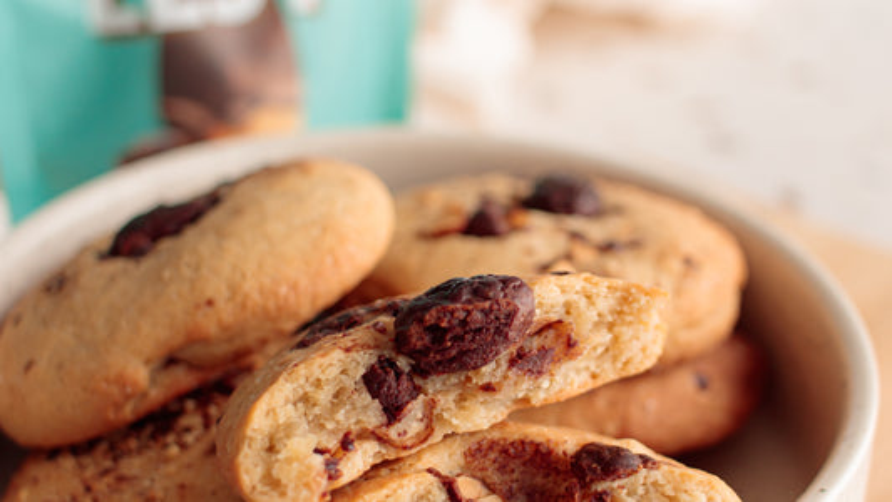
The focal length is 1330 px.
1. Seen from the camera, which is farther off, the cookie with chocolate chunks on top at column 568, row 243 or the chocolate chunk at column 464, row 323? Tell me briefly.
The cookie with chocolate chunks on top is further away.
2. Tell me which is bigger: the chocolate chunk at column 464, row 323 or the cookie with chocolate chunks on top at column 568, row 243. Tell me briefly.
That's the cookie with chocolate chunks on top.
